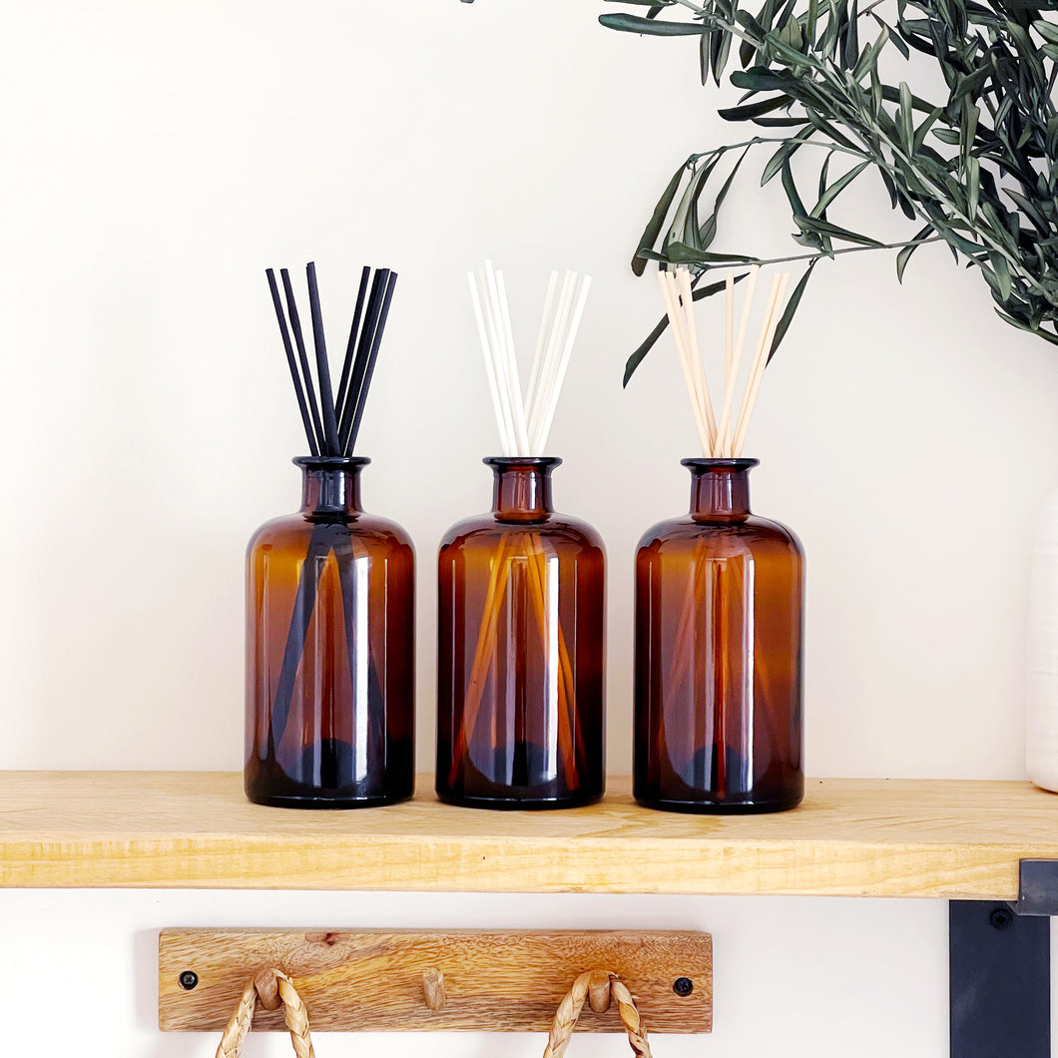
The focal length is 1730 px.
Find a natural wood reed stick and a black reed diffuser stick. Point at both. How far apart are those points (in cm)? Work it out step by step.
Natural wood reed stick: at (736, 366), depth ≈ 85.8 cm
Black reed diffuser stick: at (324, 441), depth ≈ 86.9 cm
Offset in the image plane ≈ 20.8 cm
Depth offset = 86.9 - 85.8 = 1.1 cm
Distance = √(offset in the image plane² + depth offset²) = √(20.8² + 1.1²) = 20.8 cm
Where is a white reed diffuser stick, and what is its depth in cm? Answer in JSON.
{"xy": [546, 363], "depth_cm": 86.4}
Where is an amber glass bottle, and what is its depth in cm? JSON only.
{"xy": [331, 651], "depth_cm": 85.1}
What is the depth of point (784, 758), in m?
0.853
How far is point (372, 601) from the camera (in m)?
0.859
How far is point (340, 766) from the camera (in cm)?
84.8
